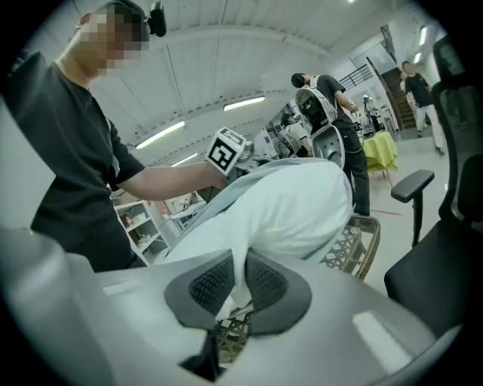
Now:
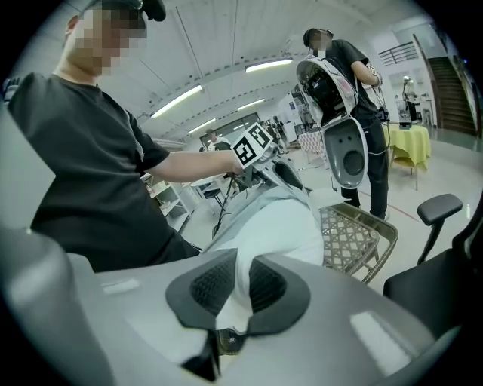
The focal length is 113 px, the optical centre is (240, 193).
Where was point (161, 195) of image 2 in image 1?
[141, 228]
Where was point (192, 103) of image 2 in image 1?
[175, 138]
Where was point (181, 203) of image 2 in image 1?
[161, 238]
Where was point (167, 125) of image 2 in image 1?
[150, 158]
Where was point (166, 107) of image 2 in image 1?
[150, 139]
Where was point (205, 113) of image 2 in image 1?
[187, 148]
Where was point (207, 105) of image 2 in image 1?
[190, 141]
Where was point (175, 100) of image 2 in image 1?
[159, 134]
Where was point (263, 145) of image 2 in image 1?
moved
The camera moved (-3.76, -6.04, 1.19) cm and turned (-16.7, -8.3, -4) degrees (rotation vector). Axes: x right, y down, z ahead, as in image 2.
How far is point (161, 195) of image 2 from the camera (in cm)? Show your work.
In image 1: (141, 228)
Lens distortion: too large to triangulate
Depth ≈ 260.6 cm
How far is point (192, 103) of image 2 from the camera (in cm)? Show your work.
In image 1: (175, 138)
Lens distortion: too large to triangulate
Depth ≈ 277.3 cm
